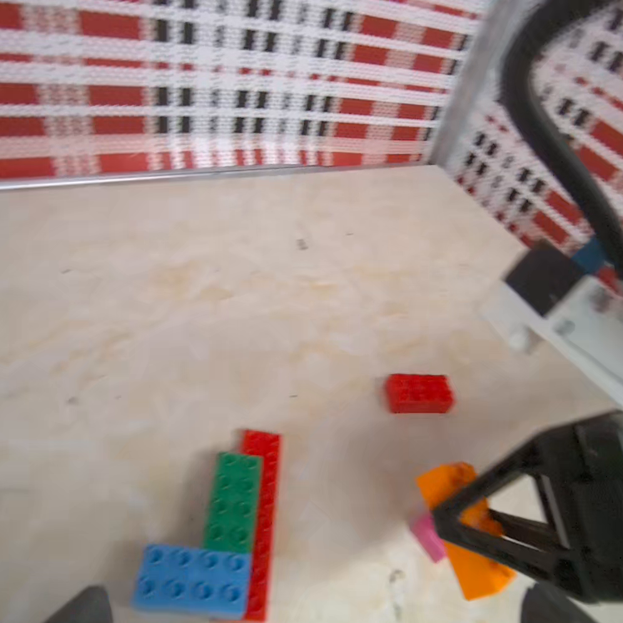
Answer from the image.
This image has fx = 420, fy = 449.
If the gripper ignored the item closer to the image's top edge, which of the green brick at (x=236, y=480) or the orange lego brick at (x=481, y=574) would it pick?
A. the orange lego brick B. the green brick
A
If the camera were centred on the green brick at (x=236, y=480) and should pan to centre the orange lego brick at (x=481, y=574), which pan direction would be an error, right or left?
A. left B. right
A
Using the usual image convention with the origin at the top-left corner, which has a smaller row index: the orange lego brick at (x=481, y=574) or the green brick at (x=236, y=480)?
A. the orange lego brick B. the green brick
B
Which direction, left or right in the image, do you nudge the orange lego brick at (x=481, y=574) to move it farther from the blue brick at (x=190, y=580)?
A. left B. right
B
